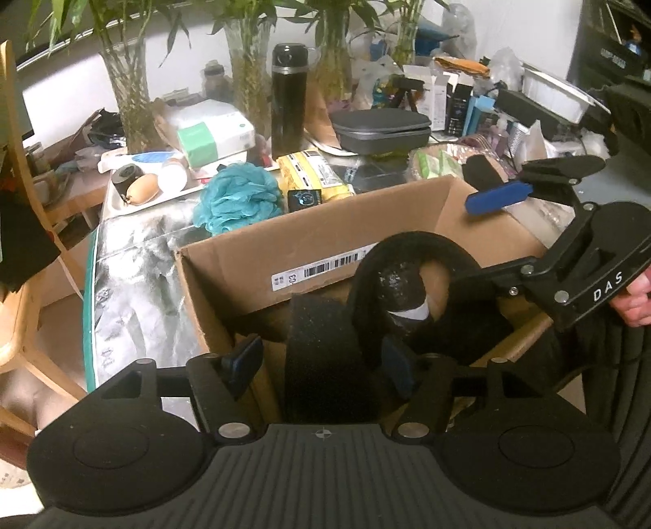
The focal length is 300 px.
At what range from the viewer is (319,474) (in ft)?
0.155

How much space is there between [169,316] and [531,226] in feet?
2.141

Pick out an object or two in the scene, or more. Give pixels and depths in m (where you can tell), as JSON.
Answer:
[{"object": "open cardboard box", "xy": [326, 248], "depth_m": 0.241}, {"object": "black foam block", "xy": [322, 350]}]

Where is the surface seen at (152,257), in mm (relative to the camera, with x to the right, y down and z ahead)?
(-251, -20, 394)

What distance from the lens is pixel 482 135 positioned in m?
0.612

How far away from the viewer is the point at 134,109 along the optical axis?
0.460 metres

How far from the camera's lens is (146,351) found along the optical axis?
0.299m

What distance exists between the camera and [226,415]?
6.5 cm

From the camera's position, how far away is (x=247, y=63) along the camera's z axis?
1.630ft

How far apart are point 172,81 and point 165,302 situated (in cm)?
93.6

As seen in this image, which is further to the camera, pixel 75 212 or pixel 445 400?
pixel 75 212

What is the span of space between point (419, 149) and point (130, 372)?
25.79 inches

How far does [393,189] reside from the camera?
0.241 m

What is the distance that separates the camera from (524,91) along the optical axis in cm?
60.4

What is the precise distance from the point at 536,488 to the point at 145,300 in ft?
1.352

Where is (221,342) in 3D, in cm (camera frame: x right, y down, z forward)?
(-6.4, 4.5, 17.7)

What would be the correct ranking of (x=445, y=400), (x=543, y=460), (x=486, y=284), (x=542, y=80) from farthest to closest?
(x=542, y=80) > (x=486, y=284) > (x=445, y=400) > (x=543, y=460)

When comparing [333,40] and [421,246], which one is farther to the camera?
[333,40]
